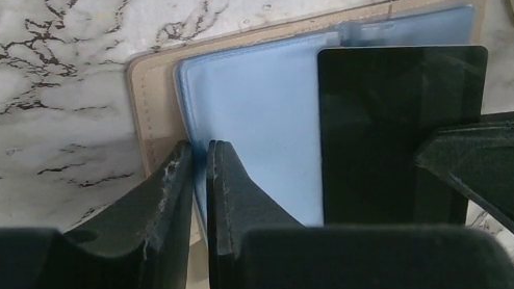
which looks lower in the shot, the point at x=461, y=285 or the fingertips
the point at x=461, y=285

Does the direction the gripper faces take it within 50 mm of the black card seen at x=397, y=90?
no

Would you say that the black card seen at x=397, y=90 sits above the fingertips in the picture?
yes

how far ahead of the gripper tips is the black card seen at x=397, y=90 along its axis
2.3 cm

